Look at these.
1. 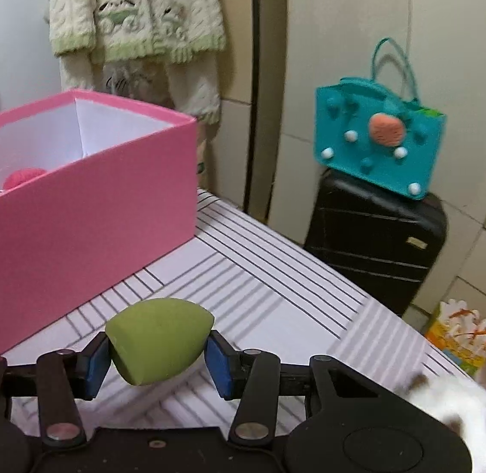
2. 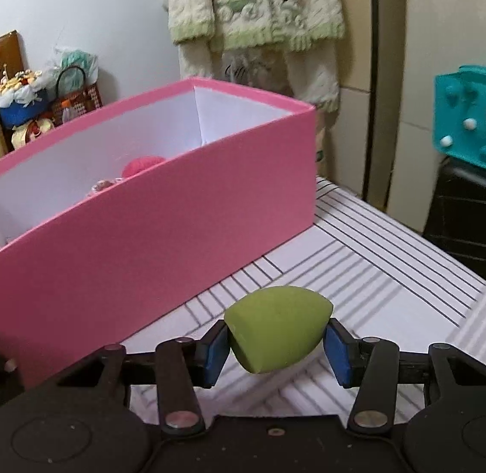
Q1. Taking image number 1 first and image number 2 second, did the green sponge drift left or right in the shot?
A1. Right

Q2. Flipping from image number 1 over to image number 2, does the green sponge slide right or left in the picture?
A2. Right

